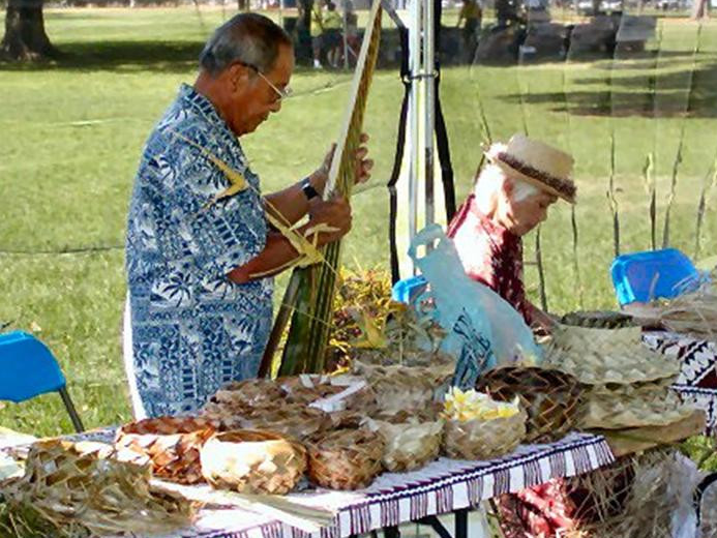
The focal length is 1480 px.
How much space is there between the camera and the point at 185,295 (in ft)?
11.4

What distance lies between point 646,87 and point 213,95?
4.31m

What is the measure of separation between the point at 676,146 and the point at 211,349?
438 cm

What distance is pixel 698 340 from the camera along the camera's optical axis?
4.46 metres

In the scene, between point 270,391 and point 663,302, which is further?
point 663,302

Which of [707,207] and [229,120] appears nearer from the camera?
[229,120]

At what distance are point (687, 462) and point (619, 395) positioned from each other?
42.7 inches

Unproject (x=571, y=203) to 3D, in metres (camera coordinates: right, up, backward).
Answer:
(0.63, 0.20, -4.40)

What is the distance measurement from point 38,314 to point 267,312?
4.66 m

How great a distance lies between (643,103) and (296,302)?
418cm

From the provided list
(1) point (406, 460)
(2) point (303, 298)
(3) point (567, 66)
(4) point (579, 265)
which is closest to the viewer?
(1) point (406, 460)

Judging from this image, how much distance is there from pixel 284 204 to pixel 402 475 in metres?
1.06

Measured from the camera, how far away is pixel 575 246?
7558 millimetres

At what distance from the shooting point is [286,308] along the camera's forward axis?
3.72m

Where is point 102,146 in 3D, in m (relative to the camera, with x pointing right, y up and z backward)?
(-1.08, 0.52, -6.27)

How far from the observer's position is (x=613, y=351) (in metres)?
3.55

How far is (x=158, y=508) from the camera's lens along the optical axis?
2753 millimetres

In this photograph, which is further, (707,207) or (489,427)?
(707,207)

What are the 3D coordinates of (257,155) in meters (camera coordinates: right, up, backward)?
(-0.49, 0.55, -7.15)

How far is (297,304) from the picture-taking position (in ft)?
12.3

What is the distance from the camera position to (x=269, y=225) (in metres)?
3.69

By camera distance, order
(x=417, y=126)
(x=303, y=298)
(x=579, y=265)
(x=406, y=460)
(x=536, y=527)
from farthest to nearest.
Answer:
(x=579, y=265), (x=417, y=126), (x=536, y=527), (x=303, y=298), (x=406, y=460)

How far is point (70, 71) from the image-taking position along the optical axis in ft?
18.4
